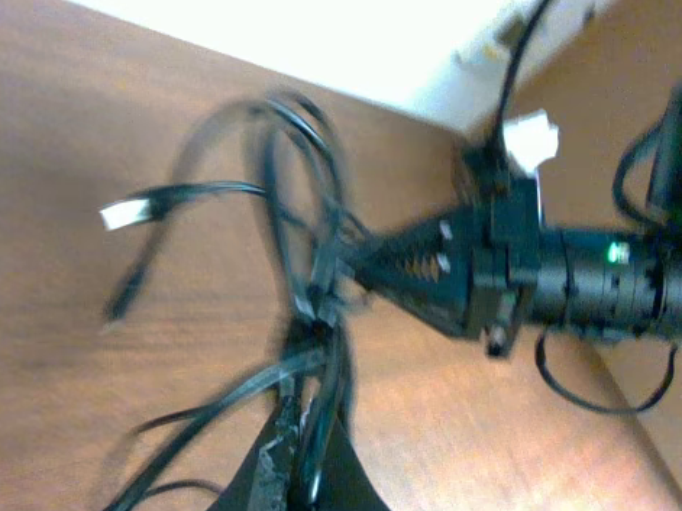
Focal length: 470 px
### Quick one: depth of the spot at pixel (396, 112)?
0.896 meters.

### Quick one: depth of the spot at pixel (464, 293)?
0.241 meters.

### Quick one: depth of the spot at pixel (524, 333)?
0.751 meters.

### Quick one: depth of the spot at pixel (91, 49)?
0.471 meters.

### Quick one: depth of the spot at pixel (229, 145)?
0.532 meters.

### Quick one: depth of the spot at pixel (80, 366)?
0.307 meters.

